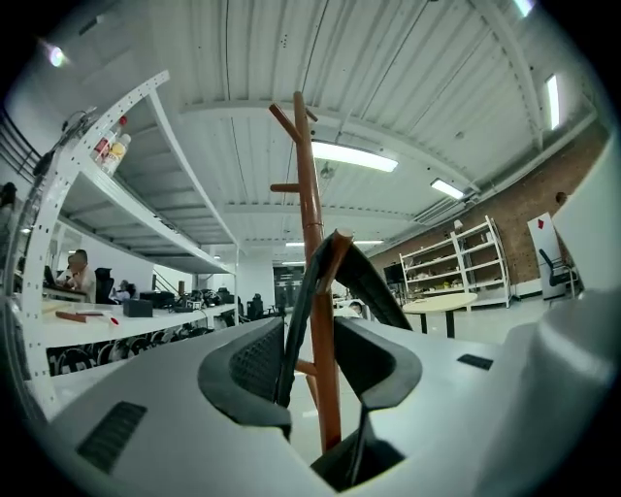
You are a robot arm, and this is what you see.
Q1. Please report the distance between the lens and pixel (335, 164).
A1. Depth: 2.04 m.

Q2. If I drew a straight line from pixel (335, 164) to the short upward-slanting peg seen at (336, 260), how long would it be?
A2. ~2.31 m

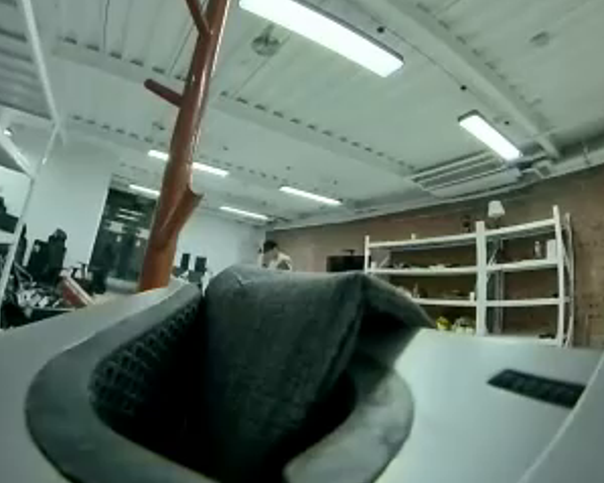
Q3. Please report the distance between the lens and pixel (207, 228).
A3. Depth: 4.99 m.

Q4. If I drew a straight line from pixel (396, 205) to the rack seen at (189, 110), how long would it be?
A4. ~5.46 m

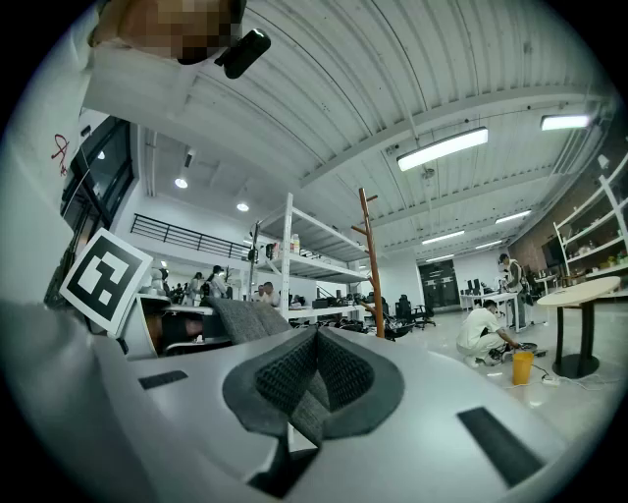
Q5. Please report the distance between the lens and pixel (393, 213).
A5. Depth: 3.05 m.

Q6. If I drew a straight line from pixel (380, 119) to pixel (367, 287), how long would it be?
A6. ~6.03 m

